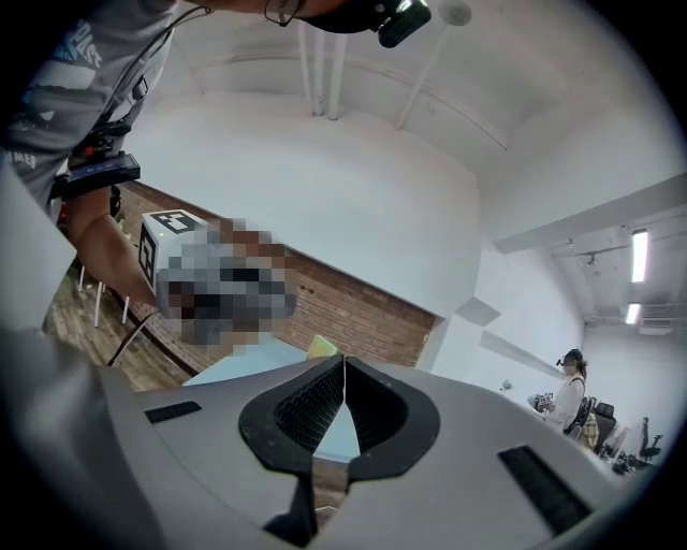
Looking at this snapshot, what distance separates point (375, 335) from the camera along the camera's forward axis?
1237 millimetres

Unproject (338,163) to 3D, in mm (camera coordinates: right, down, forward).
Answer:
(-26, -938, 1198)

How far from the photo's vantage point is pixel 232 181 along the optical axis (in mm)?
1109

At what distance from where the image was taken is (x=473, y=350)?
3.548ft

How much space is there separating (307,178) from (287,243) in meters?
0.555

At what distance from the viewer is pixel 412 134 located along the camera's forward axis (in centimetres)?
132.4

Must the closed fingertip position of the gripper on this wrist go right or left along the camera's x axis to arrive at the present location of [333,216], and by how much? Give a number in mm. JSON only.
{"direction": "left", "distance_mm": 56}

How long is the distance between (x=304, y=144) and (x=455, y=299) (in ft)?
6.077

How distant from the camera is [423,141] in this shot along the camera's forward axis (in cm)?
132.9

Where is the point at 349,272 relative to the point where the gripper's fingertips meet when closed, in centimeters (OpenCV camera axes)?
(6.0, -7.8, 101.7)

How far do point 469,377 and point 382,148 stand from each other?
2385mm

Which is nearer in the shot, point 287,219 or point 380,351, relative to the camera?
point 287,219

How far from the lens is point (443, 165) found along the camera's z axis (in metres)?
1.314

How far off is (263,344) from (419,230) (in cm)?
141.2

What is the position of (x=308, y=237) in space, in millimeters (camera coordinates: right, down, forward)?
(-236, -270, 1120)

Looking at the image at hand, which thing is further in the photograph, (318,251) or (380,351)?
(380,351)

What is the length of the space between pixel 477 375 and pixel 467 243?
1.357 metres

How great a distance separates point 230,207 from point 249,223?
0.820ft

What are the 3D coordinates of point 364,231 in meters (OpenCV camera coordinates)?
(0.165, -0.326, 1.156)

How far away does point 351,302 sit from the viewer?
1245 mm

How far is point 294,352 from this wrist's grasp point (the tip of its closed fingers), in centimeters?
111.9

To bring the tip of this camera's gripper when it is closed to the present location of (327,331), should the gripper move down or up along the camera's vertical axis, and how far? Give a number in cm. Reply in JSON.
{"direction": "down", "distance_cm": 37.5}

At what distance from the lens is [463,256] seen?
3.997 ft

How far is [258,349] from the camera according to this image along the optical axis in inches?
33.85
